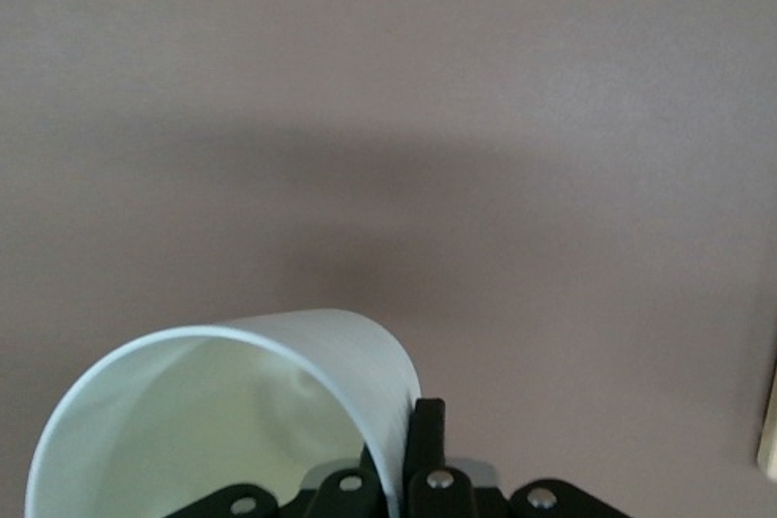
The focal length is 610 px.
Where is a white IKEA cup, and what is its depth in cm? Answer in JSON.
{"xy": [190, 411], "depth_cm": 16.9}
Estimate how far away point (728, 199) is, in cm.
33.6
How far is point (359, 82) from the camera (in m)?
0.350
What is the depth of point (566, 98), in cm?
33.9
